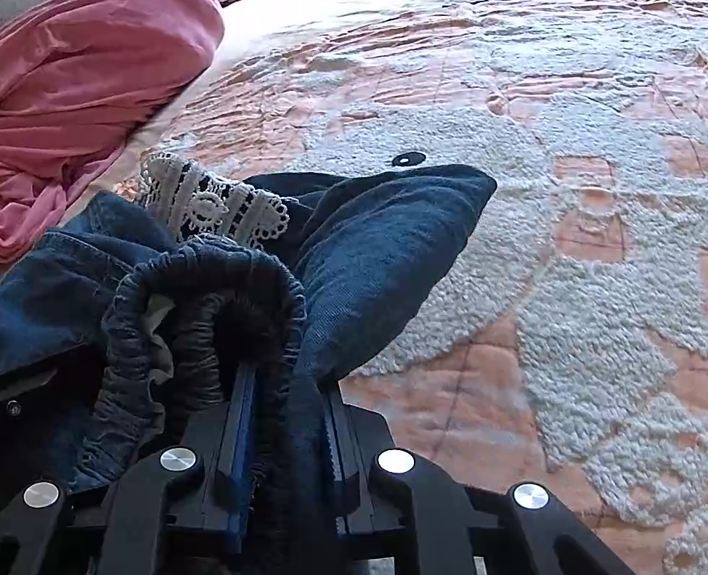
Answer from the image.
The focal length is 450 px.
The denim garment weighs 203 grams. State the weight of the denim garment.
The denim garment weighs 203 grams.
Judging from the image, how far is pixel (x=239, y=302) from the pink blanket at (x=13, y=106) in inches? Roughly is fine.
29 in
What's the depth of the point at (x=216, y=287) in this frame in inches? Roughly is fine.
5 in
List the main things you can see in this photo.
A dark blue denim garment with lace trim, a black gripper, a pink cloth, and an orange-and-white bedspread are in view.
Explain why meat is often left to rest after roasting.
Resting lets the juices settle back through the meat, so less runs out when it is cut.
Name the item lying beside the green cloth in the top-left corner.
The cloth there is pink, not green.
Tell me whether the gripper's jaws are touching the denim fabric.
Yes, they are.
